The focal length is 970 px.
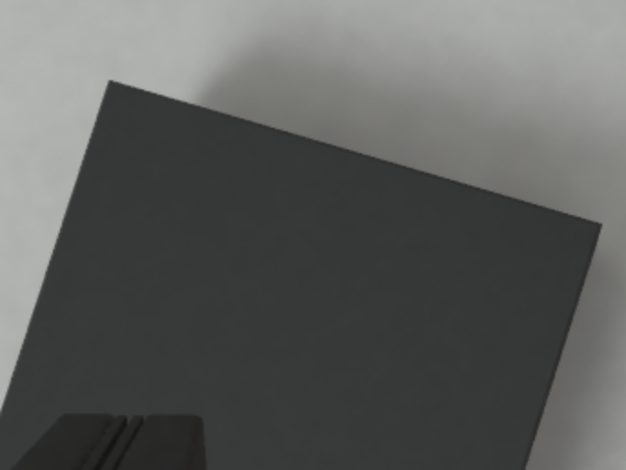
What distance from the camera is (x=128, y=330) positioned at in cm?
22.0

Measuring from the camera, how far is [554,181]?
239mm

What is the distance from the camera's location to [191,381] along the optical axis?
0.704 ft

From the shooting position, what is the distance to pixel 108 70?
0.274m

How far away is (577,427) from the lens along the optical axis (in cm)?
23.0

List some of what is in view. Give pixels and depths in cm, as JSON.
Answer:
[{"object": "box", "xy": [310, 370], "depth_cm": 20.8}]

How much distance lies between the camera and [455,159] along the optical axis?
24.6 centimetres

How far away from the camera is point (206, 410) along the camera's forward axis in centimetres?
21.3

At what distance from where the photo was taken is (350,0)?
0.259 metres
